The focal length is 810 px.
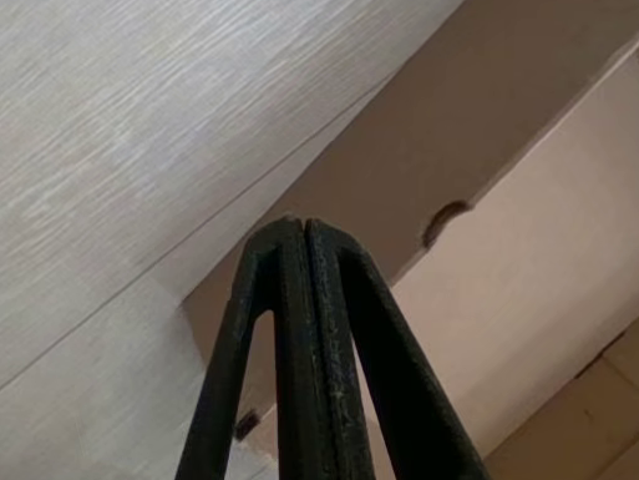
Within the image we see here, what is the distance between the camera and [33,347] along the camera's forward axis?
0.478 meters

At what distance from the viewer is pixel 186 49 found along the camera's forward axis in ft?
1.400

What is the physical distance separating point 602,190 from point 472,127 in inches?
7.77

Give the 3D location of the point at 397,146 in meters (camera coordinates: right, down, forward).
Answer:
(0.040, -0.049, 0.441)

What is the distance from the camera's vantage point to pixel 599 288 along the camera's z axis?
62.0 centimetres

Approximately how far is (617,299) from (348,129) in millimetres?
279

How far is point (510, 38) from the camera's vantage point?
42.6 cm

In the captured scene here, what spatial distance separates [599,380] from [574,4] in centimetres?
34.2

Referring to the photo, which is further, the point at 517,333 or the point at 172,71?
the point at 517,333

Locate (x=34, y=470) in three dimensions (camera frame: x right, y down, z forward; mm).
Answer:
(-194, 157, 526)

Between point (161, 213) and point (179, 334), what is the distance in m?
0.089

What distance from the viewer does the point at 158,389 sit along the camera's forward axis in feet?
1.735

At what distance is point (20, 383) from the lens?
48.8 centimetres

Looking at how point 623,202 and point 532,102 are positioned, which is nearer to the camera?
point 532,102

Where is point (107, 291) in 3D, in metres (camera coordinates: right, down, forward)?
(-0.129, 0.031, 0.479)

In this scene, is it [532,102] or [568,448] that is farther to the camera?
[568,448]

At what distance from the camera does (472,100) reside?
16.53 inches

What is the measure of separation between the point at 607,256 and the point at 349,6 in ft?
0.925

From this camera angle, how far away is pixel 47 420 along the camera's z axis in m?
0.509

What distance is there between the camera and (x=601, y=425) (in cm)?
63.0

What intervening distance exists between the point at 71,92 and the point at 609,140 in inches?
13.43
